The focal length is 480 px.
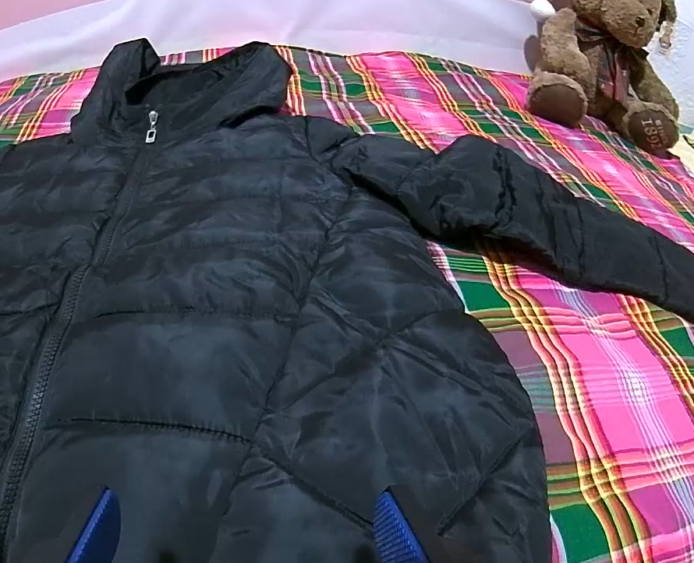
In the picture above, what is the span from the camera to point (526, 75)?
0.996 metres

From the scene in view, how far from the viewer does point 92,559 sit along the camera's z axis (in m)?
0.074

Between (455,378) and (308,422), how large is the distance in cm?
7.6

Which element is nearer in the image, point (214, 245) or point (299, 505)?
point (299, 505)

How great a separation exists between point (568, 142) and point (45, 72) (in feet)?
3.364

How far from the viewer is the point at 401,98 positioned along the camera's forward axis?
0.755 m

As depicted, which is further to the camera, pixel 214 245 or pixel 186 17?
pixel 186 17

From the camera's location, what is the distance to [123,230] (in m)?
0.339

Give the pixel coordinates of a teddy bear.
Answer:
(603, 46)

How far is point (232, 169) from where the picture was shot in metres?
0.425

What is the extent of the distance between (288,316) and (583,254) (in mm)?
294

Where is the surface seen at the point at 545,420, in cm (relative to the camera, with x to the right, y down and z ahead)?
(12.6, 7.8, 27.2)

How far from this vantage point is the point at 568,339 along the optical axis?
33.4cm

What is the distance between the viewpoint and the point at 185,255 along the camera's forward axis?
1.012 ft

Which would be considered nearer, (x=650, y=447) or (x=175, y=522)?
(x=175, y=522)

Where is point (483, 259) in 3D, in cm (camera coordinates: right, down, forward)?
(11.8, -2.2, 40.4)

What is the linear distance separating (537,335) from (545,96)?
61.2cm

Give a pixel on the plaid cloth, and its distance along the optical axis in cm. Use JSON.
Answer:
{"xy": [638, 396], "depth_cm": 29.6}

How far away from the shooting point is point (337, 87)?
0.764m
